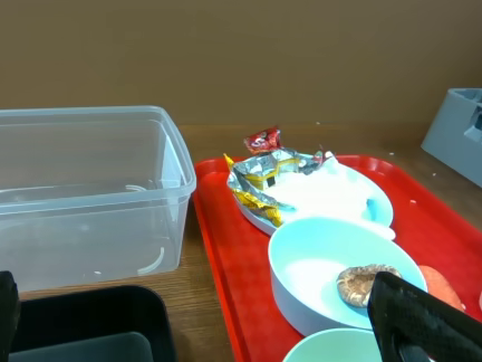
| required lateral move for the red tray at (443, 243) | Right. |
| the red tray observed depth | 0.390 m. |
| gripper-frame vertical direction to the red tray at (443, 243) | Down. |
